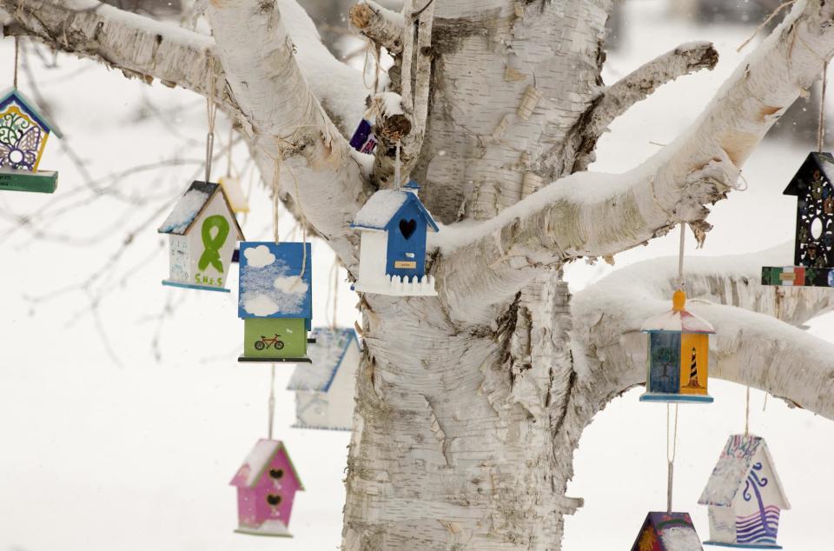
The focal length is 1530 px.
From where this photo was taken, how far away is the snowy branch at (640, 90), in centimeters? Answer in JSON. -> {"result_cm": 234}
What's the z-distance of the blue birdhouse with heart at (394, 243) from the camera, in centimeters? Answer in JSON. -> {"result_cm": 203}
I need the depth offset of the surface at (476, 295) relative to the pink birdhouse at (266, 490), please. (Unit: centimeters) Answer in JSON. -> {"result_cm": -77}
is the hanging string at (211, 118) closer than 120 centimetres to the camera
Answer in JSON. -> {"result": false}
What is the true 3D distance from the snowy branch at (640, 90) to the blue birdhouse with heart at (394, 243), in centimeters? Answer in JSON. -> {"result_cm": 54}
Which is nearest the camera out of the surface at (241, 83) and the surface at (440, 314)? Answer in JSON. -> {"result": "surface at (241, 83)"}
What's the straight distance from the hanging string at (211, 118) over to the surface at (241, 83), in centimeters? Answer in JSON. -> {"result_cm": 37}
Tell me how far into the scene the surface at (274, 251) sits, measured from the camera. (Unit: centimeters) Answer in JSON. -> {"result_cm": 219}
